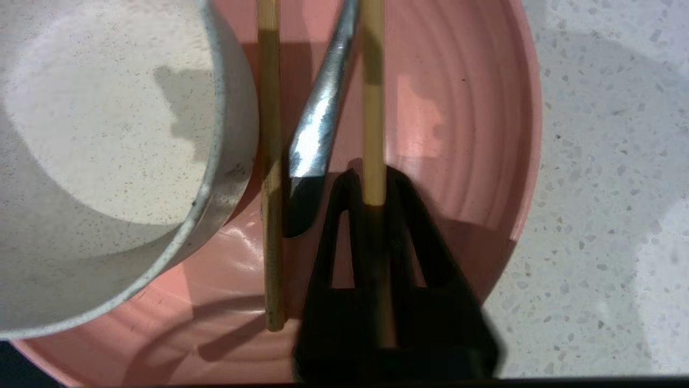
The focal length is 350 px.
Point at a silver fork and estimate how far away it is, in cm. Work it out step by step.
Pixel: (317, 123)
Endpoints: (301, 114), (337, 122)
Size in the image = √((337 - 301)² + (122 - 114)²) = 37 px
Real size ≈ 1.4 cm
Depth = focal length · real size / size in the image = 350 · 1.4 / 37 = 13.2 cm
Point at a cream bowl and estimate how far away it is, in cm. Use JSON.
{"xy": [107, 135], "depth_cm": 13.9}
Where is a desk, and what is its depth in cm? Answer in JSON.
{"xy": [603, 161], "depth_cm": 14.7}
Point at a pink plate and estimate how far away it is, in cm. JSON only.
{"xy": [473, 135], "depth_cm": 12.6}
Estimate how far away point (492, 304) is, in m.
0.151
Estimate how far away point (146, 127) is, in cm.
13.8
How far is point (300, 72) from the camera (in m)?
0.133
